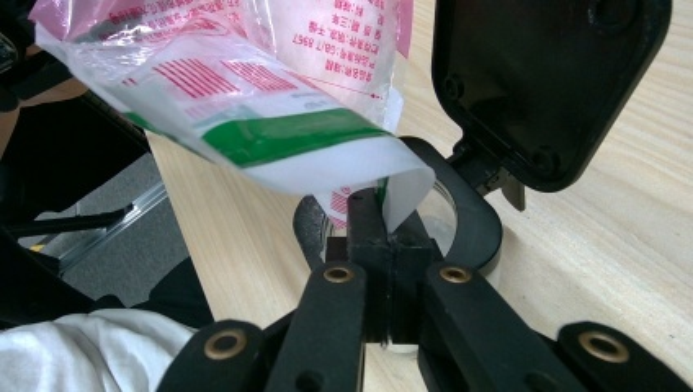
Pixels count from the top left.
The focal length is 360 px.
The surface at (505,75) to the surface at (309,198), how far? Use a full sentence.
The distance separating the surface at (505,75) and the surface at (309,198) is roughly 95 mm.

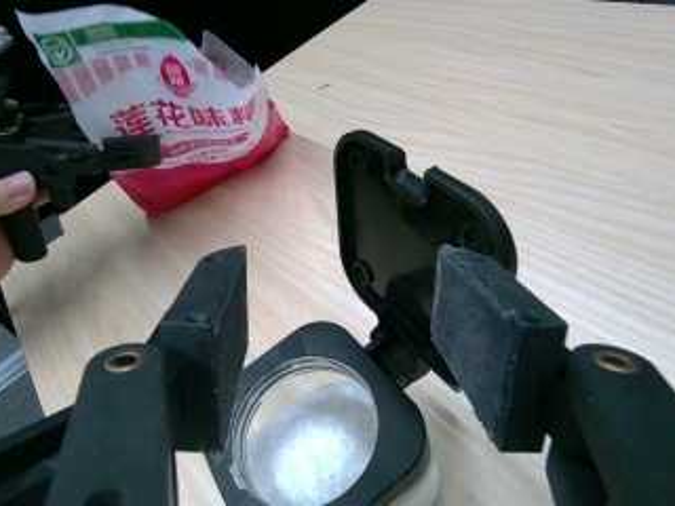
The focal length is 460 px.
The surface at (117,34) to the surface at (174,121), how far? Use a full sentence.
The distance separating the surface at (117,34) and the surface at (174,121) is roughly 66 mm.

